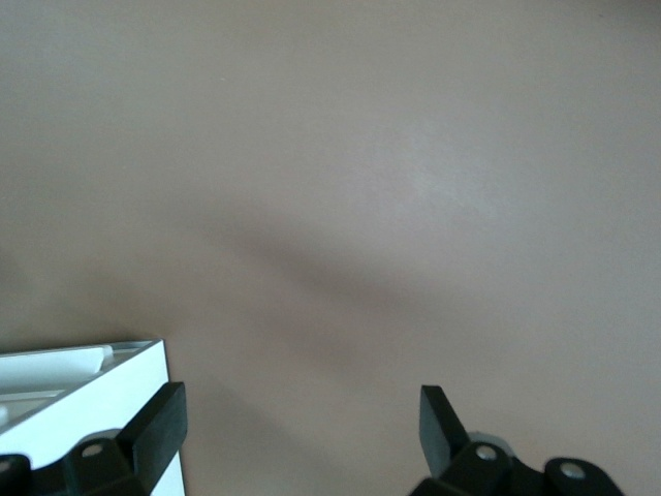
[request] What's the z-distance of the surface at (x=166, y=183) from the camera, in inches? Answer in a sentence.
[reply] The surface at (x=166, y=183) has a depth from the camera of 19.2 inches.
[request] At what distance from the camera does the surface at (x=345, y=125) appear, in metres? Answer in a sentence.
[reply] The distance from the camera to the surface at (x=345, y=125) is 0.452 metres.
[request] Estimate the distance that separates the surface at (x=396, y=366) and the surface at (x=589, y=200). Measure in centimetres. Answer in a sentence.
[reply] The actual distance between the surface at (x=396, y=366) and the surface at (x=589, y=200) is close to 28.1 centimetres.
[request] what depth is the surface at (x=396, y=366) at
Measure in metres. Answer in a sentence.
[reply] The range from the camera to the surface at (x=396, y=366) is 0.473 metres.
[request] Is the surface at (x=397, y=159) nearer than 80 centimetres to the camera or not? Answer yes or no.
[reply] Yes.
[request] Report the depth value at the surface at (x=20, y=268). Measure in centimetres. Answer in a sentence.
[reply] The camera is separated from the surface at (x=20, y=268) by 52.6 centimetres.
